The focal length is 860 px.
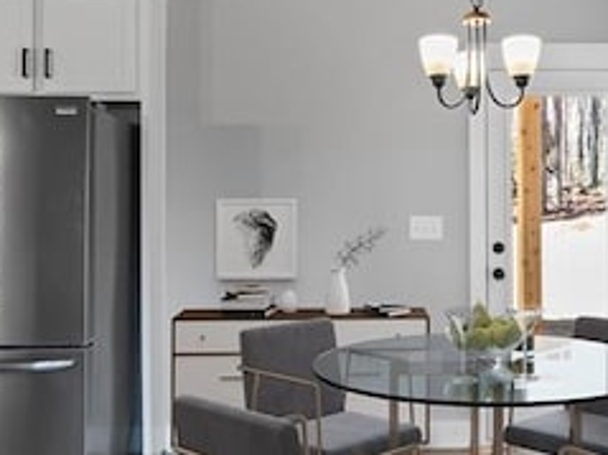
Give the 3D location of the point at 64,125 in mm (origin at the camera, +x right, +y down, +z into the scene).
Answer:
(-981, -430, 3694)

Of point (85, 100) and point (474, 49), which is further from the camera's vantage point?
point (85, 100)

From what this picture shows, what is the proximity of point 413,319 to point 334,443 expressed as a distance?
1.39 meters

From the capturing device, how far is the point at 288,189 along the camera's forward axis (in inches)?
180

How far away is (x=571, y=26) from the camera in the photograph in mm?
4465

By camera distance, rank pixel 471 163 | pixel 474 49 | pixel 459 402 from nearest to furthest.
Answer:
pixel 459 402 < pixel 474 49 < pixel 471 163

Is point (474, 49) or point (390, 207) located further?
point (390, 207)

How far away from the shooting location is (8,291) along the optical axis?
3699 mm

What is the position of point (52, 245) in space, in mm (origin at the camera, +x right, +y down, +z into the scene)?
(-1028, 66, 3711)

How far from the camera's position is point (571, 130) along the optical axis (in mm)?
4491

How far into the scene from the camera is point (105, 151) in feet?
13.1

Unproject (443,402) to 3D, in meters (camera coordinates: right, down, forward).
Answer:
(0.36, 0.44, 2.17)

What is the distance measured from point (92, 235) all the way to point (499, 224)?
6.77 feet

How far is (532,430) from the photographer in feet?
9.77

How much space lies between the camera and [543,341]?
3.02 m

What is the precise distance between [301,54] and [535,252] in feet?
5.37

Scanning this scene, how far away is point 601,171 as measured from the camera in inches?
177

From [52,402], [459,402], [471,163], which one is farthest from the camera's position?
[471,163]

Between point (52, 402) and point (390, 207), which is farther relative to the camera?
point (390, 207)

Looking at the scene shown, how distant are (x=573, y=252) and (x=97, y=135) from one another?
8.17 ft

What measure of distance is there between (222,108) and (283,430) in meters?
2.92

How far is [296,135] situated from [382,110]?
48 centimetres

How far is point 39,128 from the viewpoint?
369 cm
